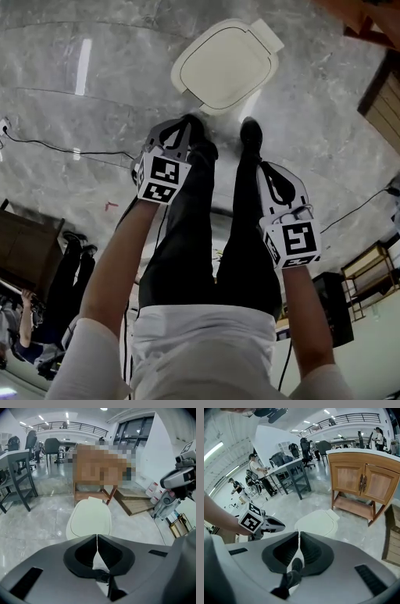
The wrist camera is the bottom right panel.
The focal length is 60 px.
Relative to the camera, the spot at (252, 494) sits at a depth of 393 centimeters.
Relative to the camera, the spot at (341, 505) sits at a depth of 71 centimeters.
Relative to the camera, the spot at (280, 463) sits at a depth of 179 centimeters.
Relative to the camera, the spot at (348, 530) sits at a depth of 58 centimeters.
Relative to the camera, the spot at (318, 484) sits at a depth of 113 centimeters.
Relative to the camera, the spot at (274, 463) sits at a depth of 179 centimeters.
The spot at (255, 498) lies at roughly 287 centimeters from the camera.
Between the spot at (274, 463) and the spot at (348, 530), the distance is 279 centimeters.
